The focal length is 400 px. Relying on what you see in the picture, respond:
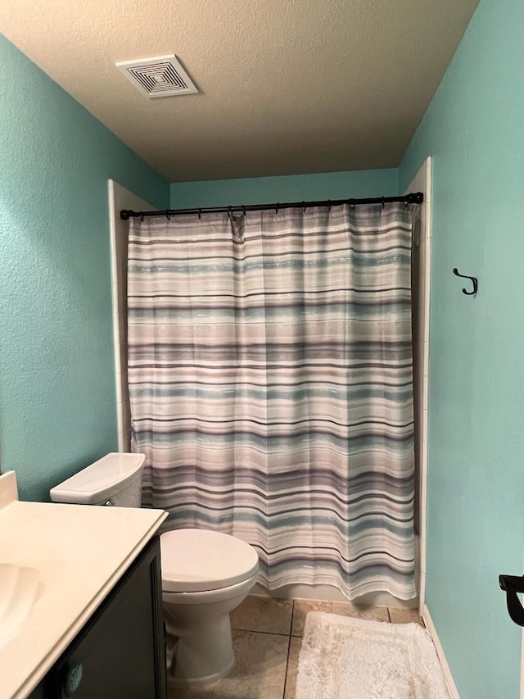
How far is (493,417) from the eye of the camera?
3.51 feet

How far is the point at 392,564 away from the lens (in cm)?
187

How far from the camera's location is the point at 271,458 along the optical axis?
75.1 inches

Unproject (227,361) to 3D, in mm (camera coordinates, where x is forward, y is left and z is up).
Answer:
(1921, 166, -59)

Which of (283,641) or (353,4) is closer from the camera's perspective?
(353,4)

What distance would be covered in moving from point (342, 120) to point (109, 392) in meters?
1.65

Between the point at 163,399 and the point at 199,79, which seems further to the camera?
the point at 163,399

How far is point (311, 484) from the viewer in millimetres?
1926

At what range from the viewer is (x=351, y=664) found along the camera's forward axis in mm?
1590

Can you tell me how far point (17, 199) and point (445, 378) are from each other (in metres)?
1.61

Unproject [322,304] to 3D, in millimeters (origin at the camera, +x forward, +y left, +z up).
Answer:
(1830, -278, 205)

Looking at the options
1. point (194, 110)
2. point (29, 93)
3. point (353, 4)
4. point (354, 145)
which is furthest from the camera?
point (354, 145)

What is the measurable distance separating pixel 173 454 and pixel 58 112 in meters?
1.54

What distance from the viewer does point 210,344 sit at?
192cm

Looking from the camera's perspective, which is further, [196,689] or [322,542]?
[322,542]

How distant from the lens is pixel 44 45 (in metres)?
1.32

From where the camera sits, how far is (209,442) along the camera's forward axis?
1.96m

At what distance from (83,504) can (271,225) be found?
1.37 metres

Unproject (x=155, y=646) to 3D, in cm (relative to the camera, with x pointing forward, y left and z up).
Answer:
(114, 30, -84)

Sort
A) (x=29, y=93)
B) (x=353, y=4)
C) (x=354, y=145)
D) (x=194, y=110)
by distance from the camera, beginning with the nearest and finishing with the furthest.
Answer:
(x=353, y=4) → (x=29, y=93) → (x=194, y=110) → (x=354, y=145)

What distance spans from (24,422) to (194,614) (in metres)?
0.91

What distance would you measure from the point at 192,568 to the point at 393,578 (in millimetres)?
978

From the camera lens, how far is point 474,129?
1187mm
